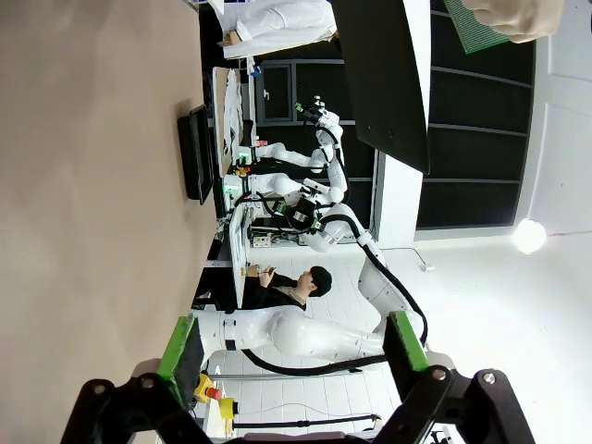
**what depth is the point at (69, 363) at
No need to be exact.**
22 centimeters

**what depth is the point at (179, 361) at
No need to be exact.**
11 centimeters

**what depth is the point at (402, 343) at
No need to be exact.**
11 centimeters

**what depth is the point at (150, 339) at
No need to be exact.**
40 centimeters

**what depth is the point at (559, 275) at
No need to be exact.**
425 centimeters

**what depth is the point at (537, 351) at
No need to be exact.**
308 centimeters

